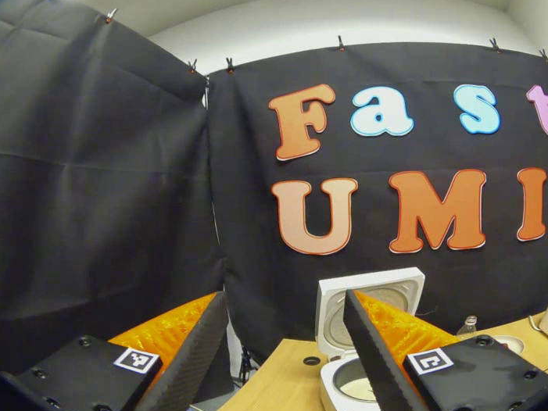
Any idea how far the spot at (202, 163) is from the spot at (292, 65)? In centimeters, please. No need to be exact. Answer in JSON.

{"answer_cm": 64}

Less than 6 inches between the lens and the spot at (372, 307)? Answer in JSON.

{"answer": true}

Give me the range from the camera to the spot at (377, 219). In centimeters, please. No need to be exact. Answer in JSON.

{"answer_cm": 79}

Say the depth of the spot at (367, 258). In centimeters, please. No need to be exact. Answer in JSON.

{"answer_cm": 81}

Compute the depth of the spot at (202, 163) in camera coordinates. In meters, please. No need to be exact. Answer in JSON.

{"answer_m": 1.03}

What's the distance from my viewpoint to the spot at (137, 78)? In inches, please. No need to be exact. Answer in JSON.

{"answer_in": 27}

